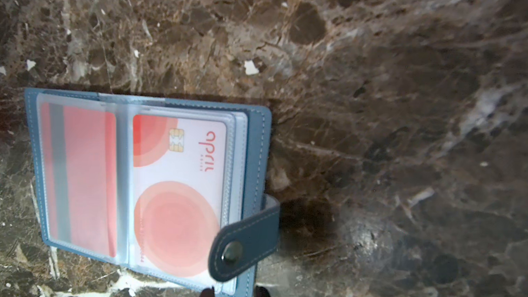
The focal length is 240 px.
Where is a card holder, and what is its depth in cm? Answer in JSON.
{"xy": [81, 133], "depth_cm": 14.0}
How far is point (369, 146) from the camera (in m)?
0.11
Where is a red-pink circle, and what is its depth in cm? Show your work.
Pixel: (177, 225)
Edge pixels: (160, 269), (187, 185)
Size in the image = sqrt((187 - 160)**2 + (269 - 185)**2) = 88 px
Physical size ~ 5.3 cm
Depth = focal length * physical size / size in the image = 240 * 5.3 / 88 = 14.5 cm
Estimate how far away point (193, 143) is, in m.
0.12
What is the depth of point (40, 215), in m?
0.18
